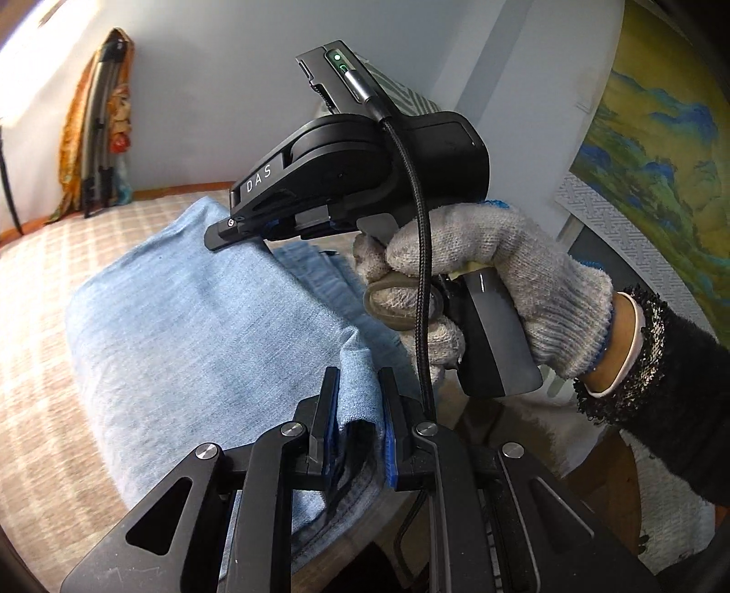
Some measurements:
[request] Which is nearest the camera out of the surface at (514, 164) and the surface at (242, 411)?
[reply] the surface at (242, 411)
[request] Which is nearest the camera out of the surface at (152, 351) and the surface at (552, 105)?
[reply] the surface at (152, 351)
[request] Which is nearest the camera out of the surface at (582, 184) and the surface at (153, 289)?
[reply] the surface at (153, 289)
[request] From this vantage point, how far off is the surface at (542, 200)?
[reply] ~104 centimeters
